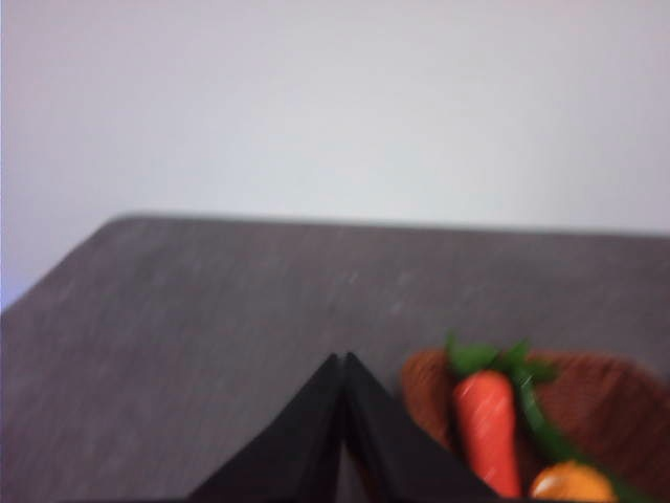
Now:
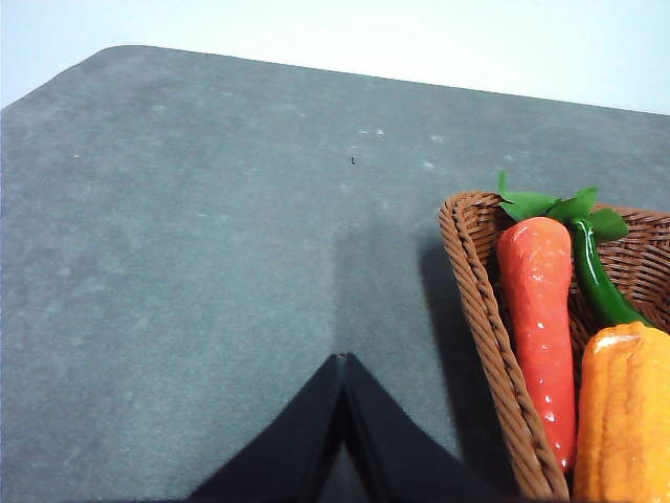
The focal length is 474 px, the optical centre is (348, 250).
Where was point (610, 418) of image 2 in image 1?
out of view
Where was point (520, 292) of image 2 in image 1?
[472, 443]
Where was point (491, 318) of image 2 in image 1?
hidden
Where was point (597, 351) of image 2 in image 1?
[539, 490]
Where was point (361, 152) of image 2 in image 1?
[338, 300]
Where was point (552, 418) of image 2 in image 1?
out of view
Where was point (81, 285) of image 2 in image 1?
[101, 465]
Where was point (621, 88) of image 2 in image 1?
[561, 214]
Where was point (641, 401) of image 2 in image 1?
out of view
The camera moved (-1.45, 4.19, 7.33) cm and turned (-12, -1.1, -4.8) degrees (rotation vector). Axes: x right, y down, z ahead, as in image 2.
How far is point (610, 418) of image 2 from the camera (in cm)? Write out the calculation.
Same point in image 1: out of view, so can't triangulate
Depth ≈ 19.8 cm
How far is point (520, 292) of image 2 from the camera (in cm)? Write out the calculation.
Same point in image 1: (472, 443)
Lens distortion: small
Without the rotation = (472, 443) rotated by (12, 1.1, 4.8) degrees = (462, 345)
Disparity in x = 462 - 520 = -58 px
Pixels from centre = 462 - 348 = 114 px
Depth = (focal length * move right - pixels from centre * move ahead) / disparity = (474 * (-1.45) - 114 * 7.33) / (-58) = (-687.3 - 835.62) / (-58) = -1522.92 / (-58) = 26.3 cm
